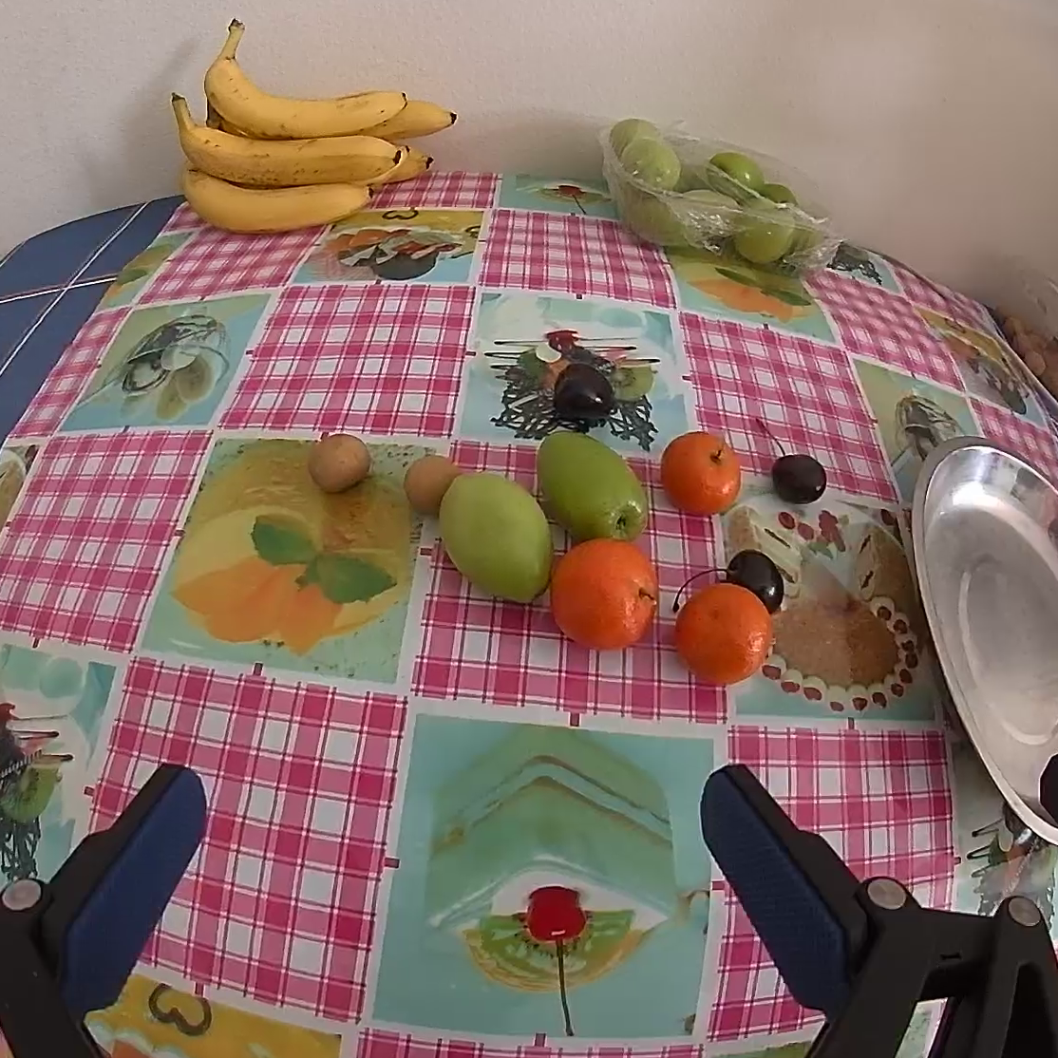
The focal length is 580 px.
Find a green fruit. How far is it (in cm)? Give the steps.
Position in the image: (588, 487)
Endpoints: (539, 485), (641, 485)
Apparent span = 641 - 539 = 102 px
Physical span: about 4.1 cm
Depth = focal length * physical span / apparent span = 580 * 4.1 / 102 = 23.3 cm
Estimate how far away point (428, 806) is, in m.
0.20
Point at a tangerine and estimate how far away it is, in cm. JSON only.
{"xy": [699, 465], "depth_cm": 22.4}
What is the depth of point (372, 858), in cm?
19.0
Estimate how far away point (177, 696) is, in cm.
21.8
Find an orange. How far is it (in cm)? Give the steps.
Position in the image: (604, 590)
Endpoints: (603, 538), (603, 648)
Apparent span = 648 - 538 = 110 px
Physical span: about 3.9 cm
Depth = focal length * physical span / apparent span = 580 * 3.9 / 110 = 20.6 cm
